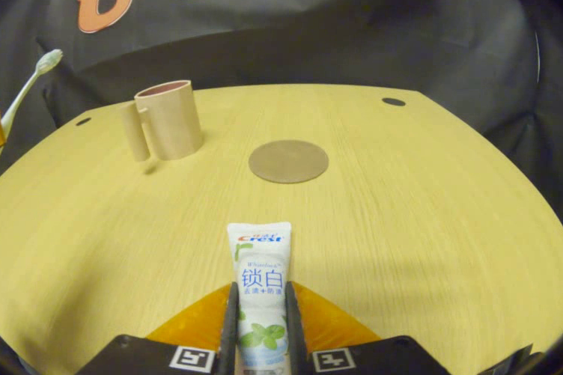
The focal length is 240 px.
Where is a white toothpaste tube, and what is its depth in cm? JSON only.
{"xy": [260, 241], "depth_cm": 17.5}
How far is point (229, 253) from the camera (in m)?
0.188
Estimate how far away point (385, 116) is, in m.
0.403
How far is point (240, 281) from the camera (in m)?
0.138
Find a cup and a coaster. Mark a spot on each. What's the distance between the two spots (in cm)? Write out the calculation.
Cup: at (160, 114), depth ≈ 27.0 cm
Coaster: at (290, 161), depth ≈ 29.2 cm
Gap in the image plane ≈ 17.7 cm
Depth gap = 29.2 - 27.0 = 2.2 cm
Distance = sqrt(gap in the image plane^2 + depth gap^2) = sqrt(17.7^2 + 2.2^2) = 17.8 cm
